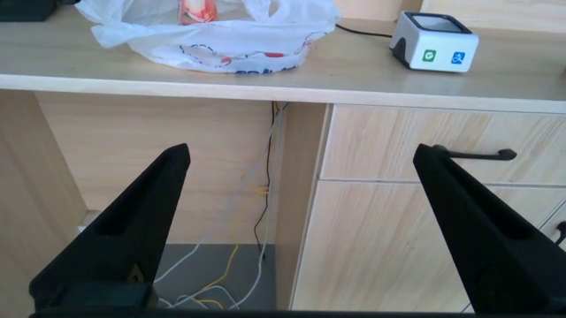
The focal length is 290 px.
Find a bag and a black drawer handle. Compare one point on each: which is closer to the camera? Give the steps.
Bag: pixel (221, 44), depth ≈ 36.4 cm
Black drawer handle: pixel (478, 155), depth ≈ 42.7 cm
Comparison: 36.4 < 42.7
Closer: bag
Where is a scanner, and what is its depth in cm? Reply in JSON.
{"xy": [435, 40], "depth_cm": 42.6}
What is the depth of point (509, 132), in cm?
42.2
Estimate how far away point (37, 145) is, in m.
0.85
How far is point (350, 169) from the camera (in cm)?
45.0
